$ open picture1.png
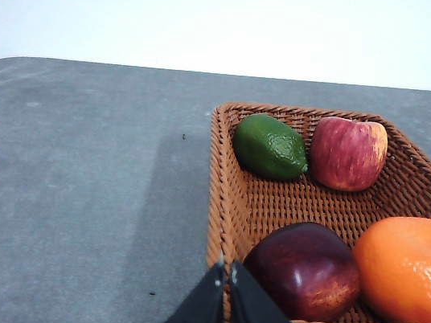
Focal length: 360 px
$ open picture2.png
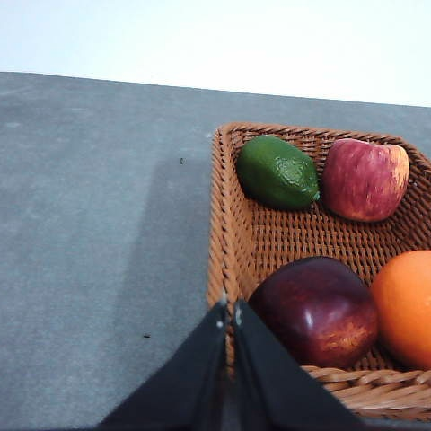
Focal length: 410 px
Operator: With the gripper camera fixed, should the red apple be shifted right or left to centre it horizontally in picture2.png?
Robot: left
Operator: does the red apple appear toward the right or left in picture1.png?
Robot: right
